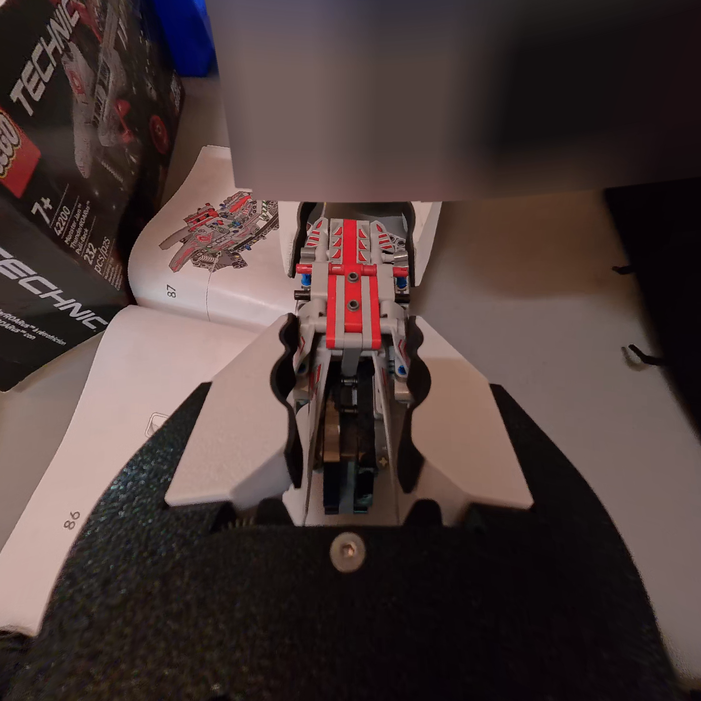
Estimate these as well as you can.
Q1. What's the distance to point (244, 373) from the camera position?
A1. Approx. 9.7 cm.

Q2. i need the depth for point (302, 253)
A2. Approx. 16.5 cm.

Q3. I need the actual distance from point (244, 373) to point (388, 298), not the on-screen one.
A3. Approx. 7.6 cm.

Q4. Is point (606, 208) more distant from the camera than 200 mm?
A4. Yes.

